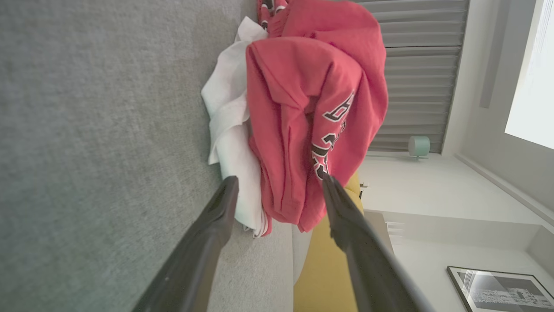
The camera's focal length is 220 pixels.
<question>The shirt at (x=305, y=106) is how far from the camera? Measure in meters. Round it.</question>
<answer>I'd say 0.13 meters.</answer>
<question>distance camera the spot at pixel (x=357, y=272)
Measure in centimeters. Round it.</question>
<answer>Approximately 7 centimeters.</answer>
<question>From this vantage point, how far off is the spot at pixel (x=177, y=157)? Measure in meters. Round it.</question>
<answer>It's 0.13 meters away.</answer>
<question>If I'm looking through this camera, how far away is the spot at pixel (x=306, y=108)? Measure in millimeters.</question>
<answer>Roughly 135 millimeters from the viewpoint.</answer>
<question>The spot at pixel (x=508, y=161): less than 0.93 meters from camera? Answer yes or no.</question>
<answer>No</answer>
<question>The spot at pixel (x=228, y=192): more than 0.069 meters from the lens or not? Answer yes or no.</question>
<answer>Yes</answer>
